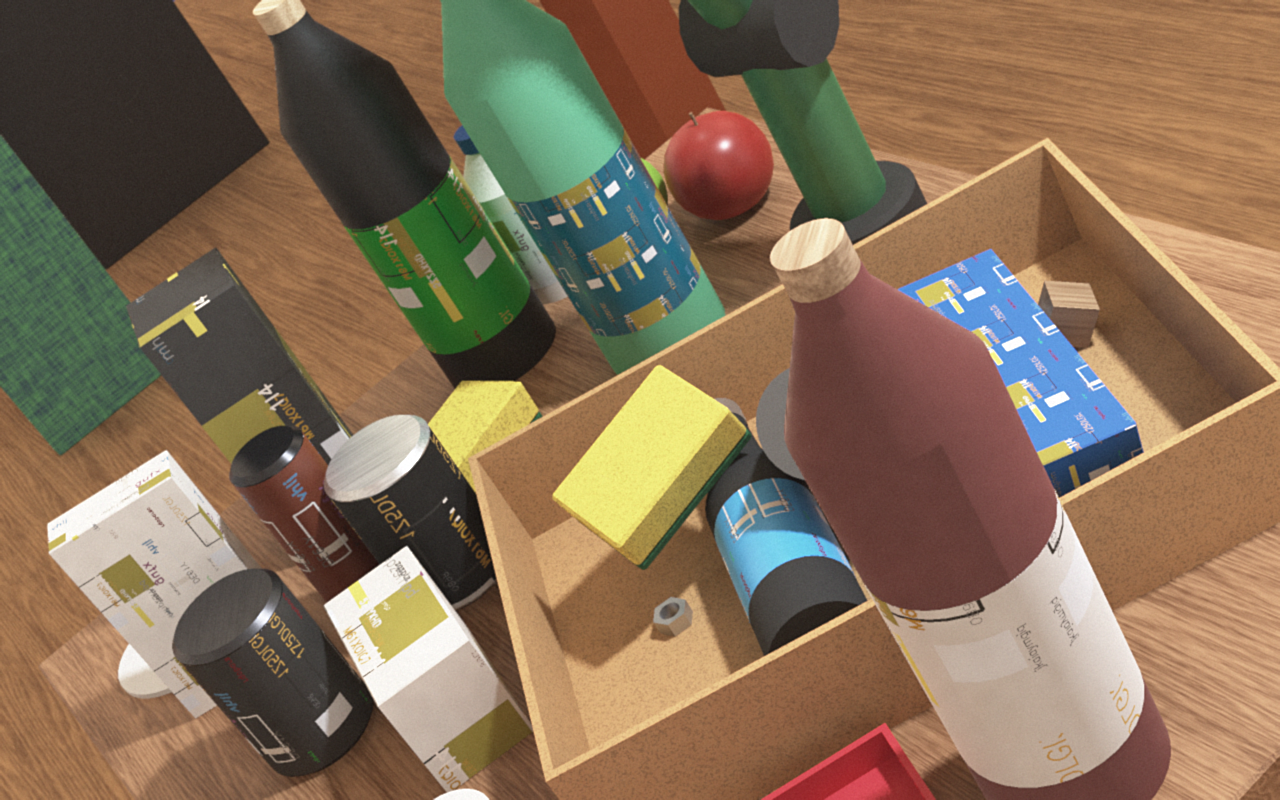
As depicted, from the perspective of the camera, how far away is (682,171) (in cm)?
136.6

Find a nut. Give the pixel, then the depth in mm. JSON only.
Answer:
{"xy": [673, 616], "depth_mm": 1071}

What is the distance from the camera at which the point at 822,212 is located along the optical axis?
1262mm

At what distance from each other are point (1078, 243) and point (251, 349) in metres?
0.528

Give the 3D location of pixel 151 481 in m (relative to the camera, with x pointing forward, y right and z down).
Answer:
(1.161, -0.296, 0.049)

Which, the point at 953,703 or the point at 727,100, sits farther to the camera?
the point at 727,100

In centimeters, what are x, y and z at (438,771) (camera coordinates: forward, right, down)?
(105.7, -11.1, 20.5)

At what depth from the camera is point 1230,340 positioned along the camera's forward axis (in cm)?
94.5

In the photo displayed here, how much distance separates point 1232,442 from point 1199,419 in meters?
0.108

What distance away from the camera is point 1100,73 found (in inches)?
113.83

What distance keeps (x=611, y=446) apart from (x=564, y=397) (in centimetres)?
25.6

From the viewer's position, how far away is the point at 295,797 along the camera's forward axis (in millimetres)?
1128

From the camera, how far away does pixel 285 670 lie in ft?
3.593

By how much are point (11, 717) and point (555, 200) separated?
2052 mm

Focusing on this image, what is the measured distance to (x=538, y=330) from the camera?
1.375 meters

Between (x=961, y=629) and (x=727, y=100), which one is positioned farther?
(x=727, y=100)

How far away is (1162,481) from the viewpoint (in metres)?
0.907

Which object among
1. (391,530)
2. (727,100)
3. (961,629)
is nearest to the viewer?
(961,629)
